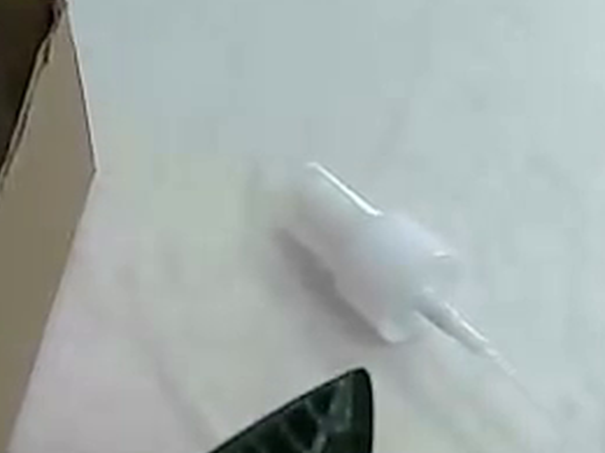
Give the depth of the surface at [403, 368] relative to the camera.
Somewhere near 21.8 cm.
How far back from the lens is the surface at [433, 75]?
27.2 cm from the camera.
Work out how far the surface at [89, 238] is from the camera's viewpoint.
Approximately 23.7 cm.
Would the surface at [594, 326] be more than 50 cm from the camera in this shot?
No.
